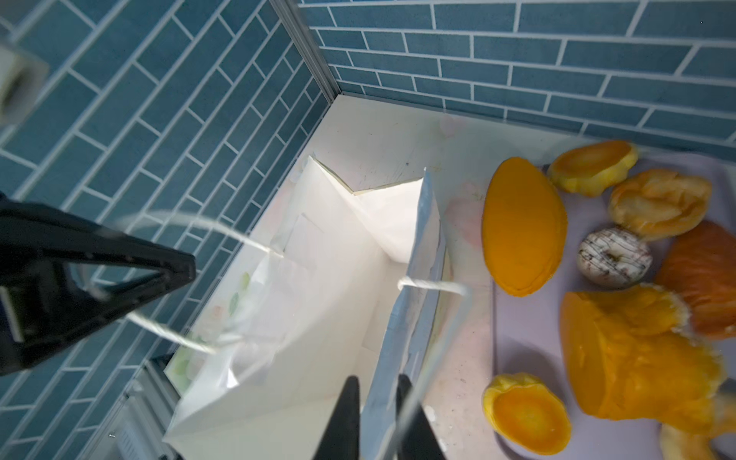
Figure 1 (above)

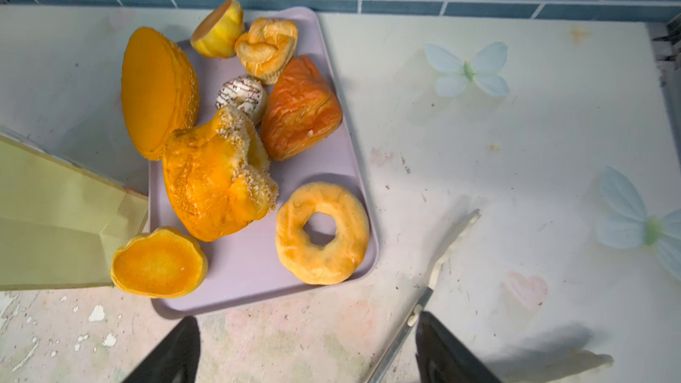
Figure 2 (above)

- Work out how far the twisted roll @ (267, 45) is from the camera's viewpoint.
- Around 363 millimeters.
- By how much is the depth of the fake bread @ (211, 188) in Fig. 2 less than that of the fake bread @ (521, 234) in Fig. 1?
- 83 millimeters.
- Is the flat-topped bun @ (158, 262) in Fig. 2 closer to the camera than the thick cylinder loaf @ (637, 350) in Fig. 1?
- Nope.
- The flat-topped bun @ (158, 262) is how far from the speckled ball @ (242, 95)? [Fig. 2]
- Around 214 millimeters.
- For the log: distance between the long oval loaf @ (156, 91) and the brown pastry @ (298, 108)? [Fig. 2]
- Around 183 millimeters.
